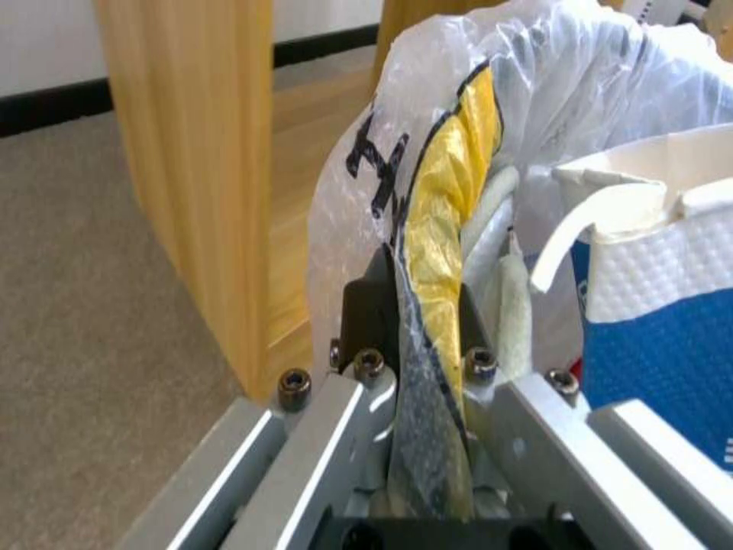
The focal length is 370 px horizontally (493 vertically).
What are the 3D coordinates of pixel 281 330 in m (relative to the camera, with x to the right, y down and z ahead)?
(-0.099, 0.046, 0.438)

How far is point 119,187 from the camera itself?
714mm

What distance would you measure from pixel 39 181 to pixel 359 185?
0.796 m

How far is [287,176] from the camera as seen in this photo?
0.602m

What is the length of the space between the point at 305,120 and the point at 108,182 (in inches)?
15.31

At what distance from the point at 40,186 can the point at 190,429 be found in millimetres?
470

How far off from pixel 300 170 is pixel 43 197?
0.474 metres

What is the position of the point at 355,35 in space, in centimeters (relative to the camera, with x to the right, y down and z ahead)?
(-3.0, -52.5, 107.5)

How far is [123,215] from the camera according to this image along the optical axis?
0.686 metres

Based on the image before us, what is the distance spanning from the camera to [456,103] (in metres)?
0.131

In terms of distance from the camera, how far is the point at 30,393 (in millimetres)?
498

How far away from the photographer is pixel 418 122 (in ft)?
0.454

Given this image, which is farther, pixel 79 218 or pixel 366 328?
pixel 79 218

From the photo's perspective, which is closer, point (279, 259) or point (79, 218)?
point (279, 259)

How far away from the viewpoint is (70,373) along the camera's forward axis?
0.523 meters

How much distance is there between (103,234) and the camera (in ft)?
2.168

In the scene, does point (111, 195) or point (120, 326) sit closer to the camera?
point (120, 326)
